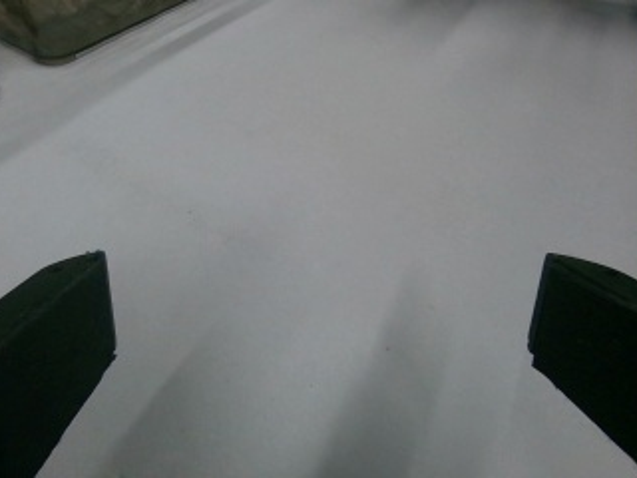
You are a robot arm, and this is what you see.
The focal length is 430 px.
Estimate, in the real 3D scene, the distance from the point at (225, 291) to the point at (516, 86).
about 219 mm

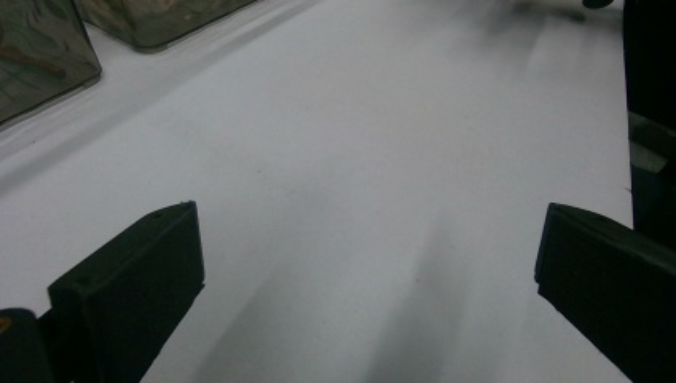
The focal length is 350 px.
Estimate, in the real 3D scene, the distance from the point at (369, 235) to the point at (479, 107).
about 121 mm

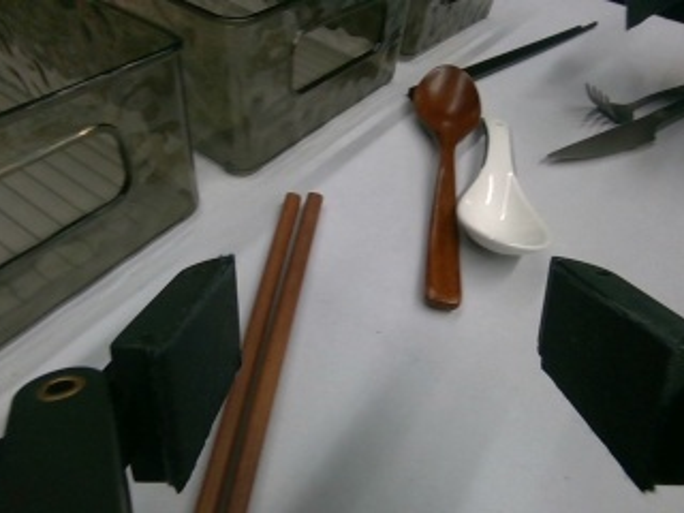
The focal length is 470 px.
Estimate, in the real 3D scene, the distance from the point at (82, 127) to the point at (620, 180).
about 276 mm

